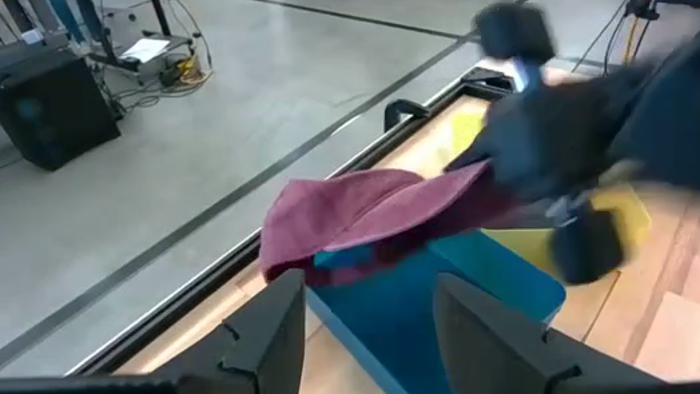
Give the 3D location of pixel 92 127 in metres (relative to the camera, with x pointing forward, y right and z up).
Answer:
(2.532, -1.536, 0.414)

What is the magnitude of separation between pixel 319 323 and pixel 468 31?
11.263ft

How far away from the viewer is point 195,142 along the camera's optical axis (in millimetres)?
2567

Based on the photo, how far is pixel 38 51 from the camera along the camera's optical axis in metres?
2.402

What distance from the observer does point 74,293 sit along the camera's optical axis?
173.5 cm

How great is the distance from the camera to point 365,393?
41.2 cm

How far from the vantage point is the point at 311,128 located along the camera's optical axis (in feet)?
8.366

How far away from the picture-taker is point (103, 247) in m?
1.935

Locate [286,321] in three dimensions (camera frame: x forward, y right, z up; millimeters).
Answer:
(77, -11, -22)

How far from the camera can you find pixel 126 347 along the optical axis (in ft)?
1.498

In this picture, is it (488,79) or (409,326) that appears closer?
(409,326)

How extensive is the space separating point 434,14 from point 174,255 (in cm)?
307.0

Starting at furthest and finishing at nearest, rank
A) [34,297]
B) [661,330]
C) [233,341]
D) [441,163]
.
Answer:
[34,297] > [441,163] > [661,330] > [233,341]

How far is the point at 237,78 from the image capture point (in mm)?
3194

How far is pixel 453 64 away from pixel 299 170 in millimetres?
1459

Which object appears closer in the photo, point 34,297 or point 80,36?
point 34,297

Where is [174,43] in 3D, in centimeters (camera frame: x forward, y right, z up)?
(336.4, -137.3, 119.7)

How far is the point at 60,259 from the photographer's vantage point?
189.8 centimetres

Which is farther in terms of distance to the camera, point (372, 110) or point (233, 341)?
point (372, 110)

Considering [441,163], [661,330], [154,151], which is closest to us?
[661,330]

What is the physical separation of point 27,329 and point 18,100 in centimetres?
127.1

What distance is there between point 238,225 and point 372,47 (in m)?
2.039

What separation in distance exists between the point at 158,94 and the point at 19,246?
4.943ft
